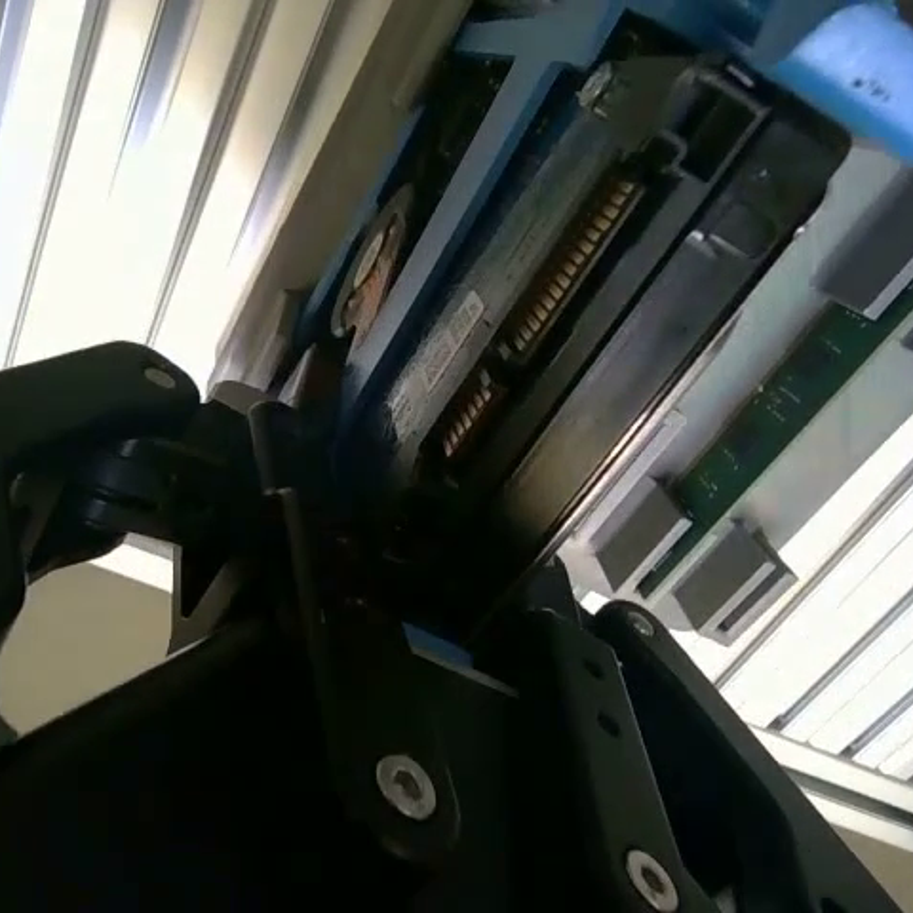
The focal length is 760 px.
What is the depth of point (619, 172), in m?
0.09
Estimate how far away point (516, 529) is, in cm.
10.5
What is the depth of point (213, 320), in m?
0.23
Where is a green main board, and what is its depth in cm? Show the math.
Position in the image: (835, 347)
Opposite edges: (765, 381), (809, 421)
Size in pixels = √((809 − 765)² + (421 − 381)²) = 59 px
Physical size ≈ 1.8 cm
Distance = focal length × physical size / size in pixels = 760 × 1.8 / 59 = 23.2 cm
